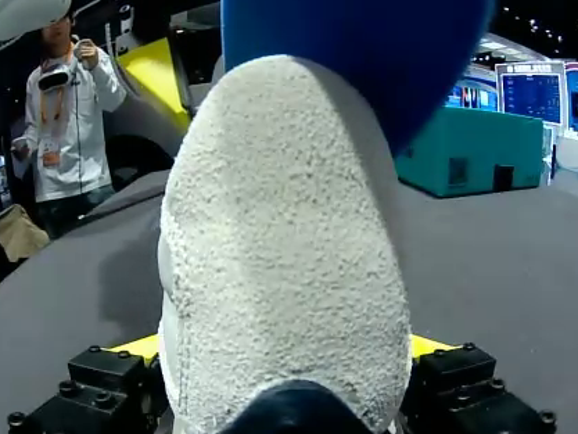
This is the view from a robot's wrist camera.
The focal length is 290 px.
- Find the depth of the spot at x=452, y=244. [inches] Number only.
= 10.4
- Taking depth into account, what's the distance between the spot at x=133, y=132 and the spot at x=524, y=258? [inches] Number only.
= 109.8
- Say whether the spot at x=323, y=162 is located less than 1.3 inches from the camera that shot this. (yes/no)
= No.
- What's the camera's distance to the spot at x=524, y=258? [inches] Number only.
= 8.5
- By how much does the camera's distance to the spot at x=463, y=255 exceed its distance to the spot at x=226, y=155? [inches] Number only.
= 6.9
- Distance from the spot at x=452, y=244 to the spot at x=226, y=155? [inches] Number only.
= 10.7
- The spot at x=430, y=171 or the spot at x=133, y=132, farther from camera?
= spot at x=133, y=132
